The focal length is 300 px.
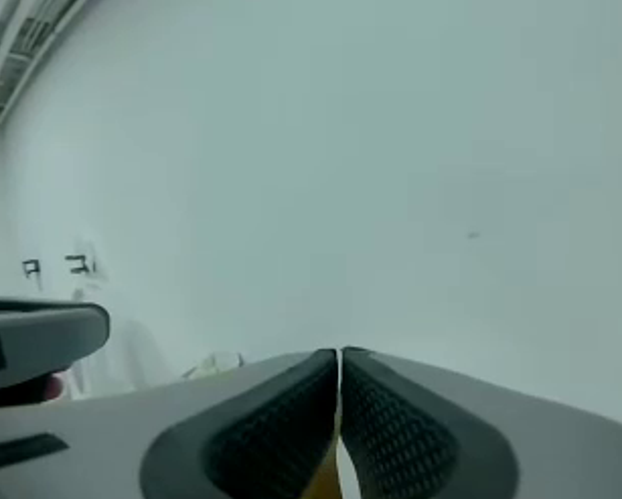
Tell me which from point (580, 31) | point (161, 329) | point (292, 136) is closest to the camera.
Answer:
point (580, 31)

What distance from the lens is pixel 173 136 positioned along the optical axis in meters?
1.03

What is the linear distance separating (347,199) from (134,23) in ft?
4.43

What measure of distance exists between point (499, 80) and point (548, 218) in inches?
12.67

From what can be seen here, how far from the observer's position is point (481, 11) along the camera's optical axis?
1.643 ft

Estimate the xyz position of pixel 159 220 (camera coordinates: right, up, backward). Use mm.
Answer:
(-586, 98, -1132)

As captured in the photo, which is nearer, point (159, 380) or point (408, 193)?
point (408, 193)

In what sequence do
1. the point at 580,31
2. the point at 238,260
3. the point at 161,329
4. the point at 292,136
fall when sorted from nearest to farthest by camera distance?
the point at 580,31, the point at 292,136, the point at 238,260, the point at 161,329

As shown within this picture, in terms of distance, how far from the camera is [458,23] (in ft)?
1.75

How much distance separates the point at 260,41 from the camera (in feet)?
2.60

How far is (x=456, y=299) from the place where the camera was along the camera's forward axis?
26.17 inches

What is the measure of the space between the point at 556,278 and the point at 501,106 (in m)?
0.40

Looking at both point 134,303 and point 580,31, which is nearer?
point 580,31

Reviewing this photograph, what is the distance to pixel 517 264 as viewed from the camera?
0.59 metres

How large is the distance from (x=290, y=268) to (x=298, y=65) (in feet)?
1.86

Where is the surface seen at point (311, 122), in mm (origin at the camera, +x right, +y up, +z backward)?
(-4, 331, -759)

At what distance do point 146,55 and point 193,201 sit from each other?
71.0 centimetres

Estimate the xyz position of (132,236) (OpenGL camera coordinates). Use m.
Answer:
(-0.766, 0.035, -1.245)

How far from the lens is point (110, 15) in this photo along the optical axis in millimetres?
1210

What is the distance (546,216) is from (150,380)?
5.412ft

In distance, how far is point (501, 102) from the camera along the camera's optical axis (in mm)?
533

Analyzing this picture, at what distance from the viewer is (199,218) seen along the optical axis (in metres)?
1.02

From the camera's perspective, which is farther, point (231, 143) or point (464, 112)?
point (231, 143)
